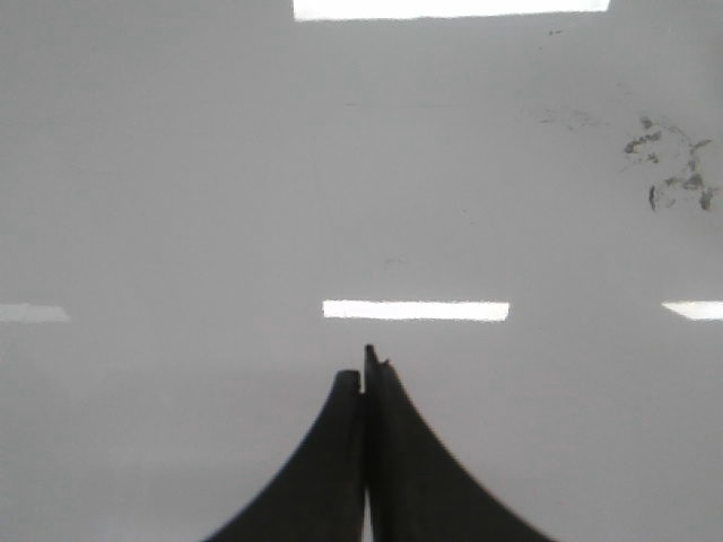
Tell me how far it is between the surface at column 313, row 29 and the surface at column 251, row 137. Reply in plain English.
The direct distance between the surface at column 313, row 29 and the surface at column 251, row 137 works out to 8.0 centimeters.
How far off is the surface at column 183, row 41 from whoever took this picture? Reply in plain English.
In camera coordinates, the surface at column 183, row 41 has a depth of 35.7 centimeters.
Say the depth of the surface at column 313, row 29. Reply in plain English.
The photo places the surface at column 313, row 29 at a depth of 35.5 centimeters.
i need the depth for the surface at column 249, row 123
Reply in plain English.
Relative to the camera, the surface at column 249, row 123 sits at a depth of 34.8 centimeters.
